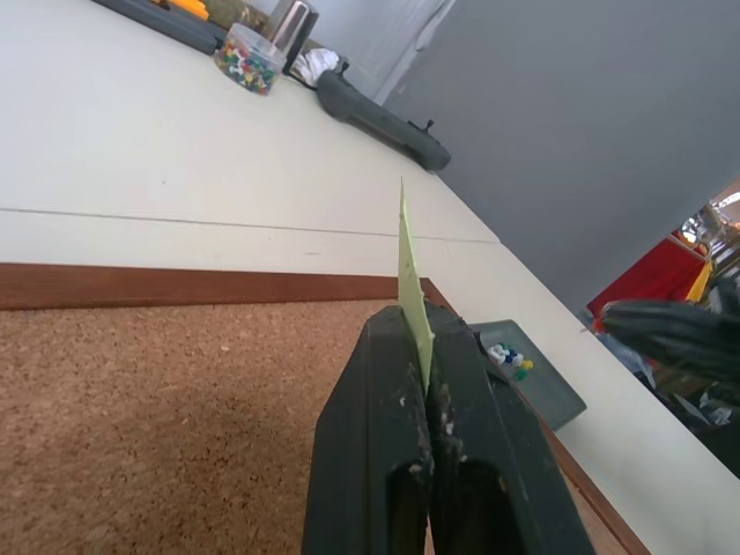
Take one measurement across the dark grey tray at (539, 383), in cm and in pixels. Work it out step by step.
True span ≈ 9.6 cm
Edges: (487, 323), (571, 420)
Apparent span = √((571 − 487)² + (420 − 323)²) = 128 px
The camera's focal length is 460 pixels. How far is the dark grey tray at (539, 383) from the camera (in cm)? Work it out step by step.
Distance = focal length × true span ÷ apparent span = 460 × 9.6 ÷ 128 = 34.5 cm
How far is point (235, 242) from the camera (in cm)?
25.7
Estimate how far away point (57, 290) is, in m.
0.146
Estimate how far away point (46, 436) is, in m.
0.114
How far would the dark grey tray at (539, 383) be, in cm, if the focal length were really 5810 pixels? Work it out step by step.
Distance = focal length × true span ÷ apparent span = 5810 × 9.6 ÷ 128 = 435.8 cm
